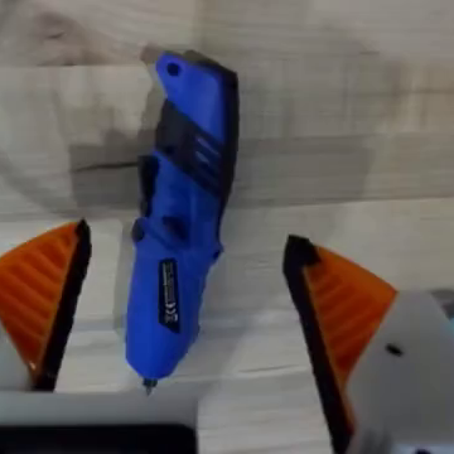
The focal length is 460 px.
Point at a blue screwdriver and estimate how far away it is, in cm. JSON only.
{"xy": [187, 165], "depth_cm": 24.5}
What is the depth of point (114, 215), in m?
0.291
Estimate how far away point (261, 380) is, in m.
0.365
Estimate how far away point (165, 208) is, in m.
0.254
